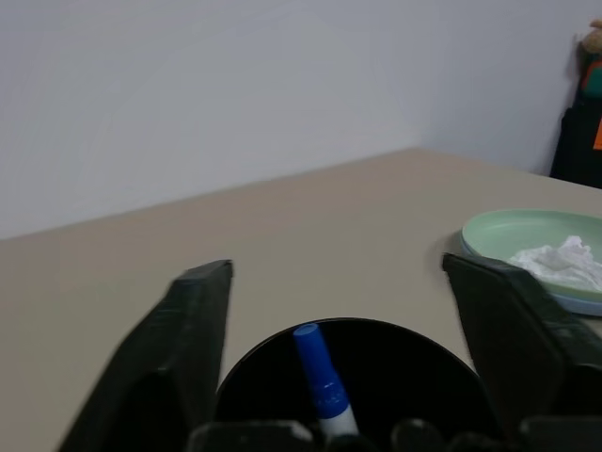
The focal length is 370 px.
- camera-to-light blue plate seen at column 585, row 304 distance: 29.6 cm.
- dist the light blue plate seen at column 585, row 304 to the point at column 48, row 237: 57.7 cm.
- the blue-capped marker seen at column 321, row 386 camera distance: 14.0 cm.
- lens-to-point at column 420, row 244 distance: 40.5 cm.
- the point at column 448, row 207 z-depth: 49.8 cm.
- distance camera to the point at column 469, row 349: 9.0 cm.
